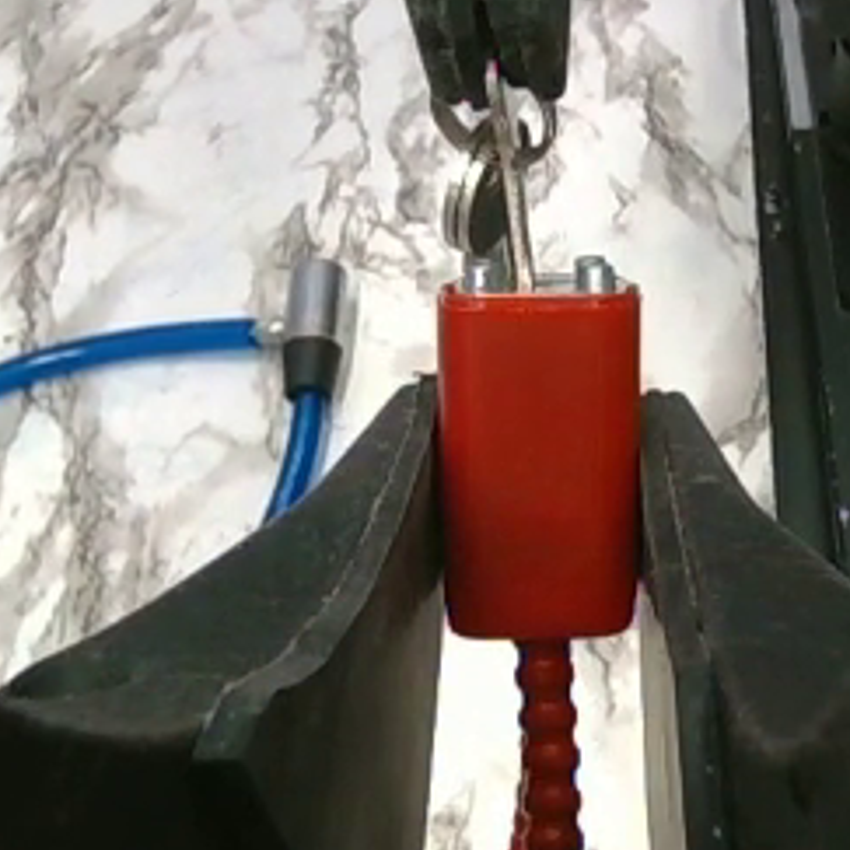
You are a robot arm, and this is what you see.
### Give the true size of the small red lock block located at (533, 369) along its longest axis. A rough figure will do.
30 millimetres

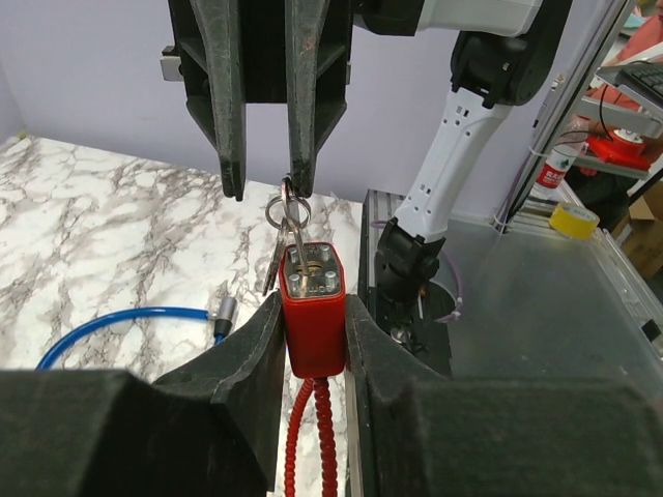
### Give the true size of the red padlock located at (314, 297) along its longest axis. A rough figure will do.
42 millimetres

